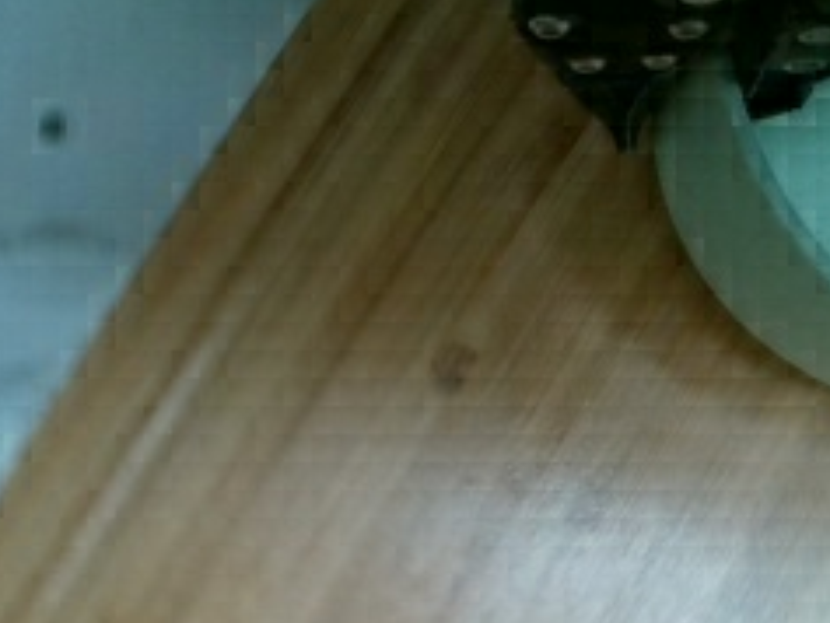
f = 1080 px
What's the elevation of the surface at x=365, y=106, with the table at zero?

0.0 cm

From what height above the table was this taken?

21.1 cm

